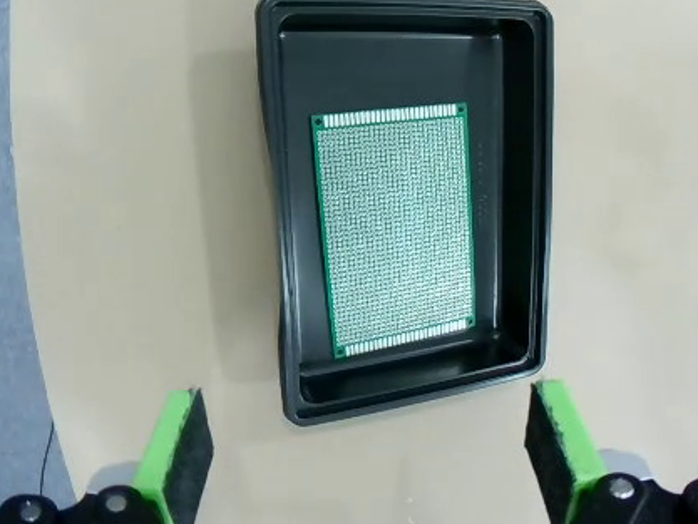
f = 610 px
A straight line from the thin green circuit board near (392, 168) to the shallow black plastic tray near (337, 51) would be 0.06 meters long.
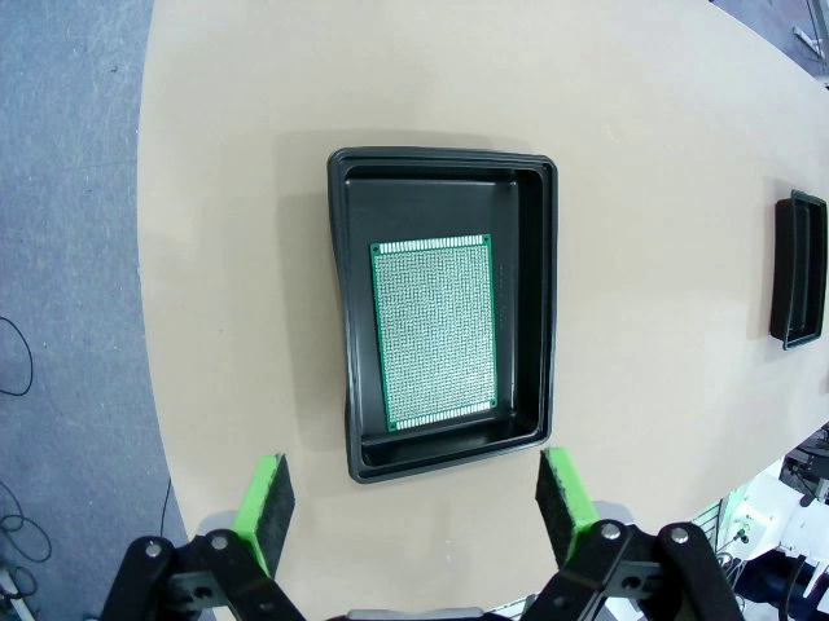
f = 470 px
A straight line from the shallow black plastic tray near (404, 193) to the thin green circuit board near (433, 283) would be 0.06 meters long.
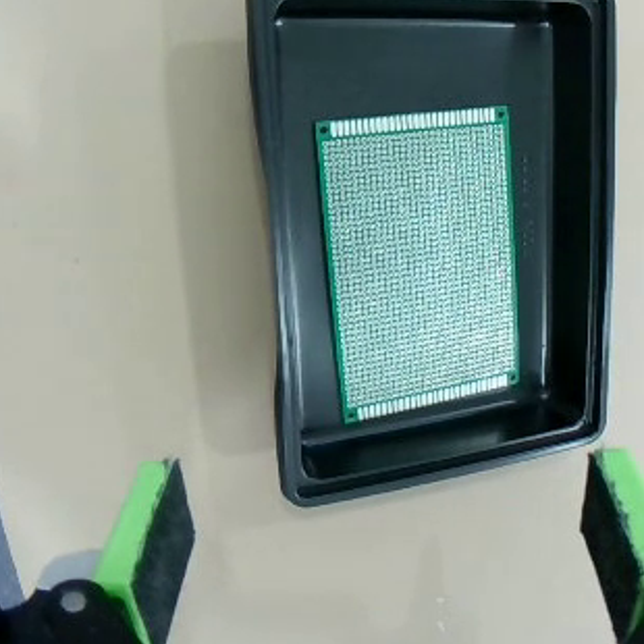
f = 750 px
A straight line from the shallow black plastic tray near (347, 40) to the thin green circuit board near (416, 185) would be 0.06 meters long.
